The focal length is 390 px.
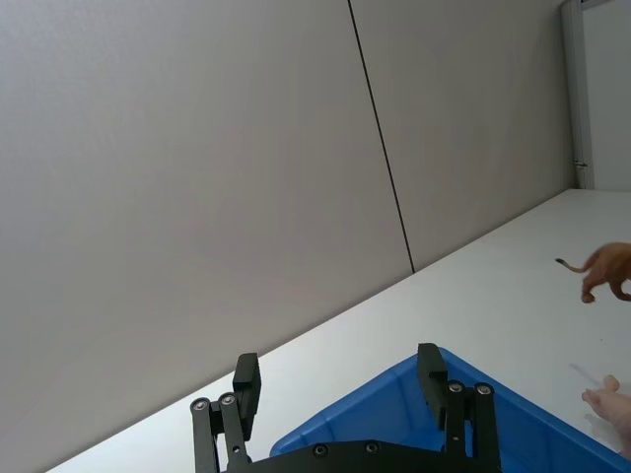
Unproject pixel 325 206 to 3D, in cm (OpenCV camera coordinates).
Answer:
(1.2, -3.4, 55.6)

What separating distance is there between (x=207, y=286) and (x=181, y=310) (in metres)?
0.042

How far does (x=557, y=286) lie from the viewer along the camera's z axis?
50.5cm

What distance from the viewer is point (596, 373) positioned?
36.1 cm

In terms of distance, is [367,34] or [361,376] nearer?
[361,376]

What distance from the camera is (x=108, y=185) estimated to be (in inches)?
16.81

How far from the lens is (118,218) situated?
17.16 inches

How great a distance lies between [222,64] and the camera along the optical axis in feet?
1.522

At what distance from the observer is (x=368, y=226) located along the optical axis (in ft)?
1.948

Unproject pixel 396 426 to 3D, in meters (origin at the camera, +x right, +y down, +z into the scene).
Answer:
(0.068, 0.168, 0.331)

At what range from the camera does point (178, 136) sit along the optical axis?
17.84 inches

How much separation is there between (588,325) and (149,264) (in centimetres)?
50.1

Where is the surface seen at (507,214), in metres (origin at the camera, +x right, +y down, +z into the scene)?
(0.357, -0.030, 0.727)

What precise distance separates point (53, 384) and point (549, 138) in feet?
2.856

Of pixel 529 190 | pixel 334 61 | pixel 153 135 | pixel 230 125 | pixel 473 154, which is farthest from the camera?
pixel 529 190

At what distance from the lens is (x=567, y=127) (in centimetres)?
75.2

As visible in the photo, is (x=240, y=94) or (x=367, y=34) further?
(x=367, y=34)

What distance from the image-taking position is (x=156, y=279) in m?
0.461

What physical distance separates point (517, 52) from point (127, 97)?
622mm

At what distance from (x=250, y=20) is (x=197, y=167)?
0.191m

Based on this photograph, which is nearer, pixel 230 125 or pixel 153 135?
pixel 153 135

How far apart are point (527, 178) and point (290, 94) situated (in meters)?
0.496

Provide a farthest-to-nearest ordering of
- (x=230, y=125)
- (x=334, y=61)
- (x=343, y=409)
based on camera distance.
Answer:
1. (x=334, y=61)
2. (x=230, y=125)
3. (x=343, y=409)
